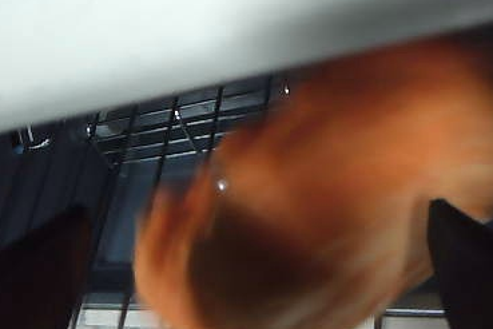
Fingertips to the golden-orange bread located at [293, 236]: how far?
1.2 centimeters
